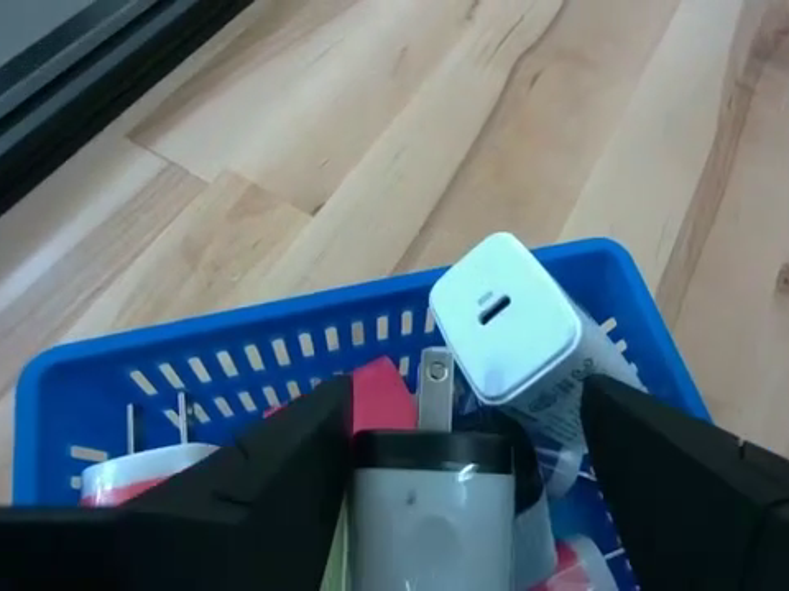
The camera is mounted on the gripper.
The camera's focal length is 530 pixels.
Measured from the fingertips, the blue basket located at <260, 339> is 0.05 m away.
